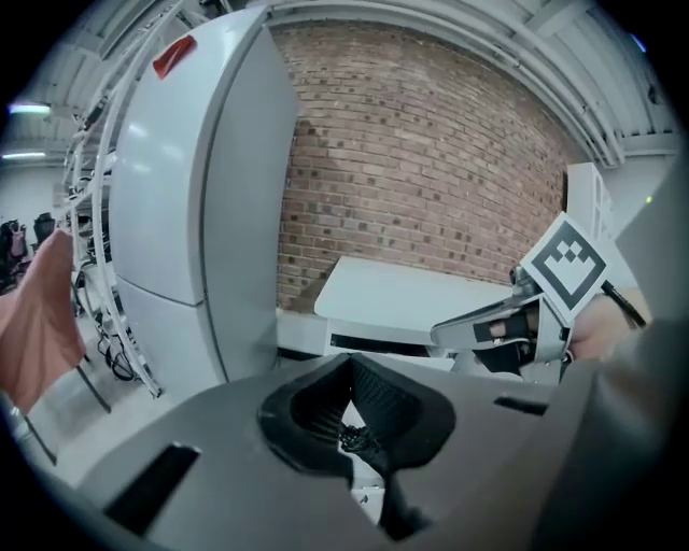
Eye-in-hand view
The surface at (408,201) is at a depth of 77.5 cm.
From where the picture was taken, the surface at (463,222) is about 78.9 cm away.
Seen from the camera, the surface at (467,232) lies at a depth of 80.4 cm.
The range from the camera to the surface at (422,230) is 81.5 cm.
